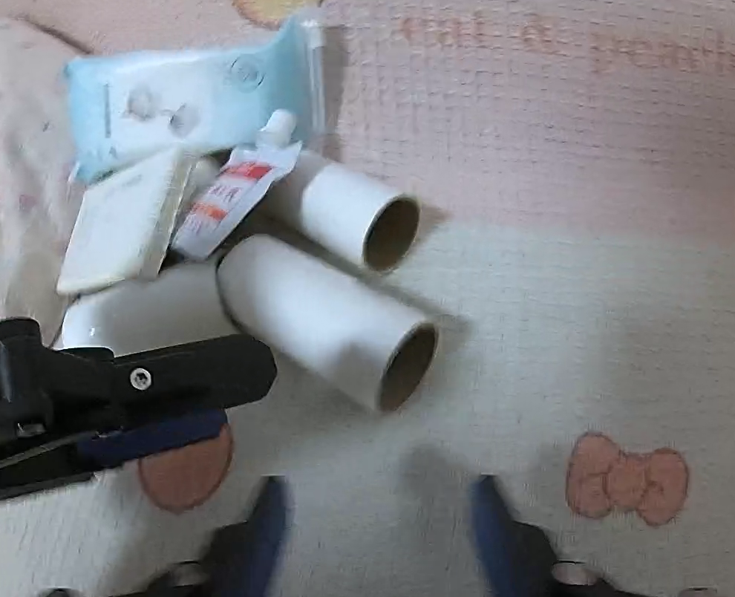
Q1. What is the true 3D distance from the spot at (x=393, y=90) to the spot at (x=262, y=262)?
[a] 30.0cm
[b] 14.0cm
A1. [b] 14.0cm

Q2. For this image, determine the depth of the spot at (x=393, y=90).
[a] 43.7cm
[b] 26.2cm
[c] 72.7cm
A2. [b] 26.2cm

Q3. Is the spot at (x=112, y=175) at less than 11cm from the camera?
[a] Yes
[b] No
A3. [b] No

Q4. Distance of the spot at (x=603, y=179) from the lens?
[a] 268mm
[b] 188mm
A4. [a] 268mm

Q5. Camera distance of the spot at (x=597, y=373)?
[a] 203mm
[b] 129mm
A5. [a] 203mm

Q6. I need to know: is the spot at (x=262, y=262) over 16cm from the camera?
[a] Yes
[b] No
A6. [a] Yes

